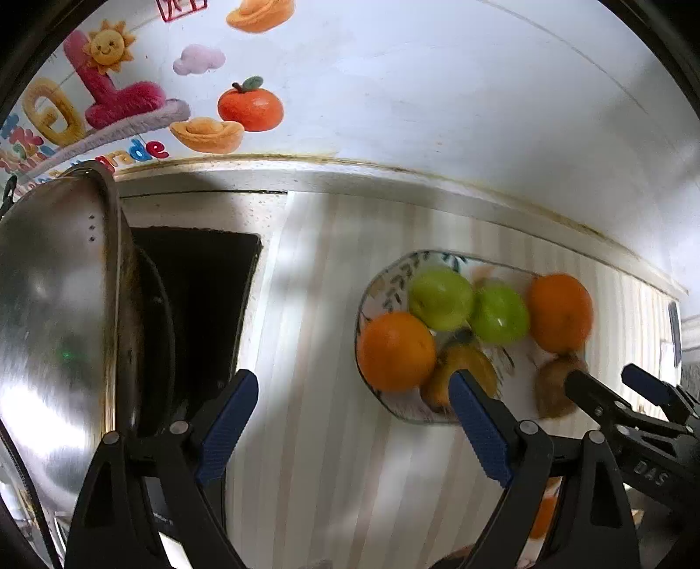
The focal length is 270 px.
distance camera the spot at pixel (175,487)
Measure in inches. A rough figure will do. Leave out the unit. 2
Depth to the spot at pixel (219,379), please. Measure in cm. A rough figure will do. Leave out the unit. 23
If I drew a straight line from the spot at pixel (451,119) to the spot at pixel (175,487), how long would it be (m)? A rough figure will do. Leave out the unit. 0.26
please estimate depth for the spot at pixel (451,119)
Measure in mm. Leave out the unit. 169
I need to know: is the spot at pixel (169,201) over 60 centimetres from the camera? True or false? False.
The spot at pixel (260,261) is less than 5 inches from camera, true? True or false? False.
